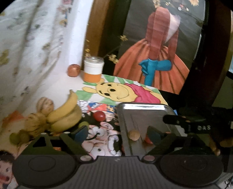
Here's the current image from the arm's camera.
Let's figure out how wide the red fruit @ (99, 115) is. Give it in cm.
Maybe 3.1 cm.
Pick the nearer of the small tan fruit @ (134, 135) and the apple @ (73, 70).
Should be the small tan fruit.
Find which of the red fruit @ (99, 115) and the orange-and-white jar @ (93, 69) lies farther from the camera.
The orange-and-white jar is farther.
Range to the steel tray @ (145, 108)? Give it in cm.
It's roughly 36.0 cm from the lens.
